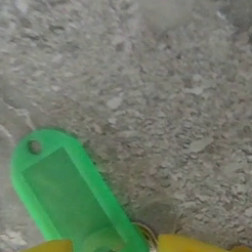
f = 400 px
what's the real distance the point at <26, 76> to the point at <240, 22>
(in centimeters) 5.3 cm
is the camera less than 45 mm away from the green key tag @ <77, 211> no
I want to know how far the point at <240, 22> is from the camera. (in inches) 3.5 in
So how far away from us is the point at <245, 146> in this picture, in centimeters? 9.5 cm
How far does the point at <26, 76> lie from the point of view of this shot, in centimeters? 10.1 cm
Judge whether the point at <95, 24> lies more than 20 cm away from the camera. no
